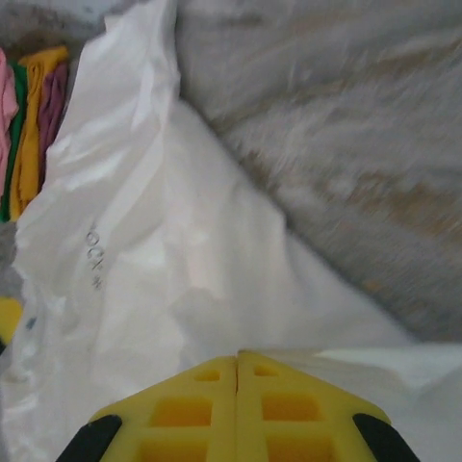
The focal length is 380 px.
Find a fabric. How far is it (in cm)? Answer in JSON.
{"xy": [54, 84], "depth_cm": 46.8}
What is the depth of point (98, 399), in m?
0.364
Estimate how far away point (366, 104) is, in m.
0.238
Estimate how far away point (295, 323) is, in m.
0.246
